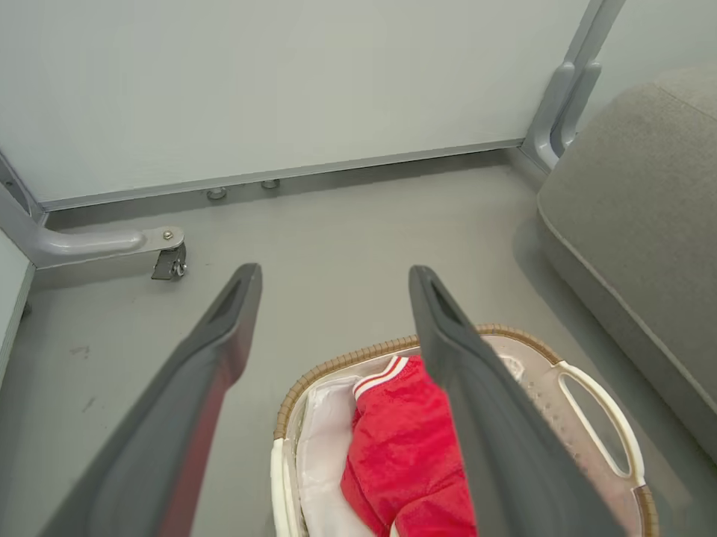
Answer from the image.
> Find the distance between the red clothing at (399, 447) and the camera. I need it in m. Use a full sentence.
The red clothing at (399, 447) appears at a camera distance of 0.345 m.
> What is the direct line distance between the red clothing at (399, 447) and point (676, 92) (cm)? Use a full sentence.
Going straight from the red clothing at (399, 447) to point (676, 92) covers 49.6 cm.
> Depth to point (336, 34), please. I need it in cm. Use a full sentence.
The depth of point (336, 34) is 51.6 cm.
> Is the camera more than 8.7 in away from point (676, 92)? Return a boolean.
True
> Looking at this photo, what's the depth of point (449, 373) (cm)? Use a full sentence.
Point (449, 373) appears at a camera distance of 8.3 cm.
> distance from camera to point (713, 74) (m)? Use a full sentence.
From where the picture was taken, point (713, 74) is about 0.422 m away.
